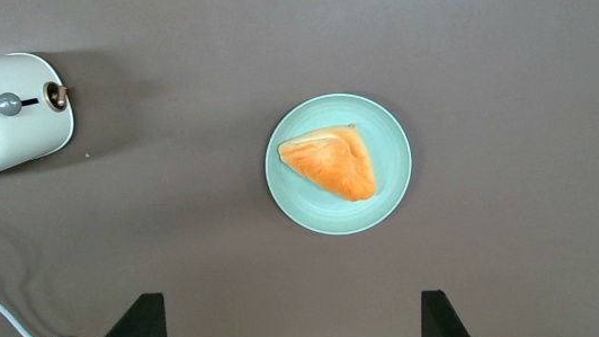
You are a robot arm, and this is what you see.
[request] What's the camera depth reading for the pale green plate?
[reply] approximately 61.8 cm
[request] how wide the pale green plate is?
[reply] approximately 19.9 cm
